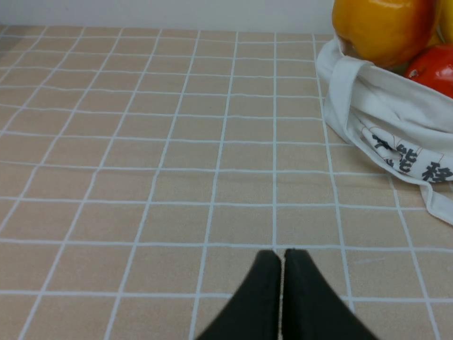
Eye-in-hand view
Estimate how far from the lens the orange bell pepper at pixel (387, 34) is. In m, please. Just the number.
0.319
